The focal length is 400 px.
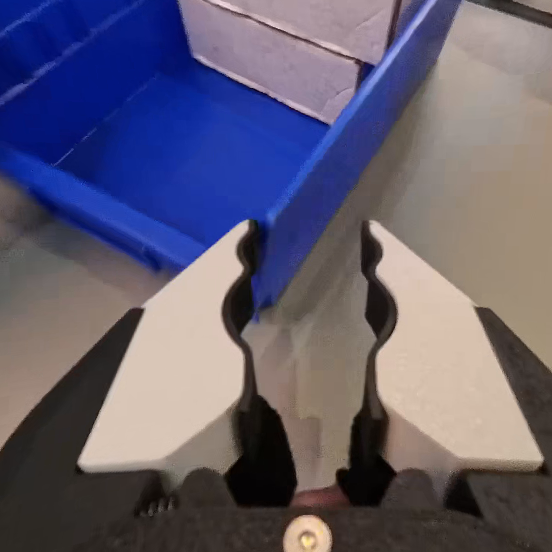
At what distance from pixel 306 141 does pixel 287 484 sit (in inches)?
8.48

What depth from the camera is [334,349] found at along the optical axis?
0.22m

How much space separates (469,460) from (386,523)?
0.062 ft

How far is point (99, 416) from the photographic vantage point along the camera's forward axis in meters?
0.07

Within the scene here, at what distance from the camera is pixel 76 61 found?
27.0cm

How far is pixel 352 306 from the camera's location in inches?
8.91

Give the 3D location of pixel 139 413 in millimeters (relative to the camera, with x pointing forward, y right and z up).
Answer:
(73, -23, -24)

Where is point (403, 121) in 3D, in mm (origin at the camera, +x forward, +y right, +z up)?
(289, 98, 117)

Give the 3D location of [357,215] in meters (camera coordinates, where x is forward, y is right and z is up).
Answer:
(0.254, 0.055, 0.040)

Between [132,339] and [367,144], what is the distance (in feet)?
0.58

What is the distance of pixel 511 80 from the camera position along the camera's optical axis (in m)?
0.30

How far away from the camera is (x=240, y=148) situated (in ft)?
0.94

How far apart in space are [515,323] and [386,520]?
7.93 inches

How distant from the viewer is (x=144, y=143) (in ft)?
0.96

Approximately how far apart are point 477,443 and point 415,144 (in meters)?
0.26

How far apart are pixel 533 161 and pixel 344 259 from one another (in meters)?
0.16

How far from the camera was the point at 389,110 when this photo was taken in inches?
8.94

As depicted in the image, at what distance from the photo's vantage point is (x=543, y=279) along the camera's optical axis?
223 mm
